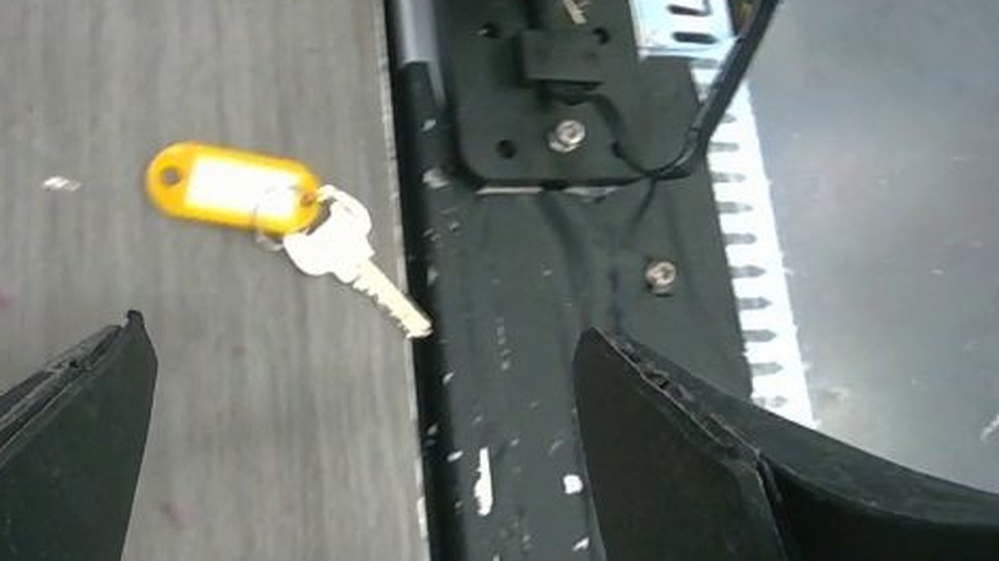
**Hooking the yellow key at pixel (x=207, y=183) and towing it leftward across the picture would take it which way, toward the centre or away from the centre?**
away from the centre

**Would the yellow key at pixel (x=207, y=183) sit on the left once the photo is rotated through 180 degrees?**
no

